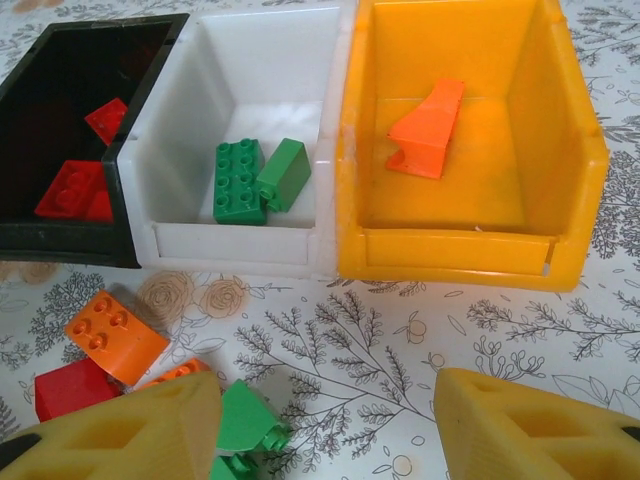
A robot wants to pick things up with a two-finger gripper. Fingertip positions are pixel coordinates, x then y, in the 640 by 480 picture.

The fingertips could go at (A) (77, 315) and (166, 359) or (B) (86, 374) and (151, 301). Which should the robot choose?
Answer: A

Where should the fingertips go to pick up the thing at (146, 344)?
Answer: [[85, 299], [160, 379]]

